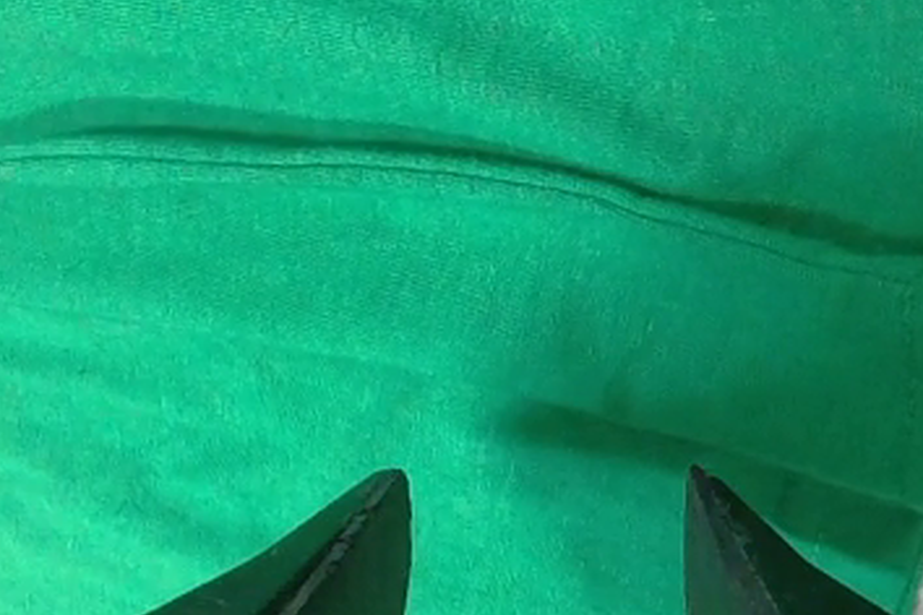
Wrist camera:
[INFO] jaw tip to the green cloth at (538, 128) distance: 0.052 m
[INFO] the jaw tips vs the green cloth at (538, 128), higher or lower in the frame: lower
